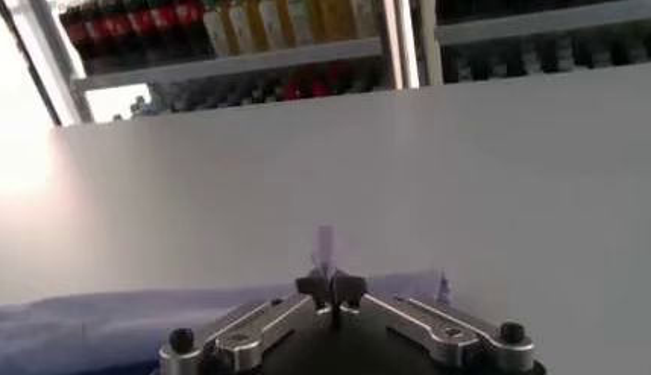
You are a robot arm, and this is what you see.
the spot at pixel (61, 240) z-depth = 47.4 cm
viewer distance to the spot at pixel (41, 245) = 47.4 cm
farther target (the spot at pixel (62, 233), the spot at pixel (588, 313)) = the spot at pixel (62, 233)
